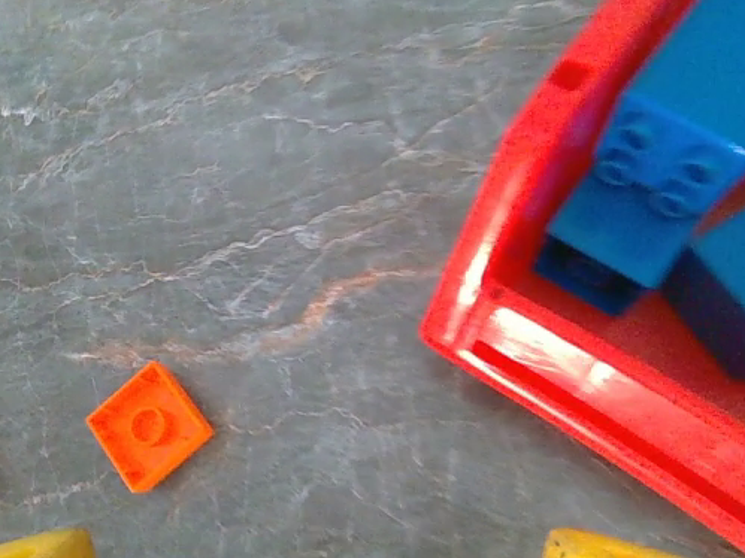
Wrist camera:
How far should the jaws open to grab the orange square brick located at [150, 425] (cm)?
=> 3.4
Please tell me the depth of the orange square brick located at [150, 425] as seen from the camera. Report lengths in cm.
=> 19.8
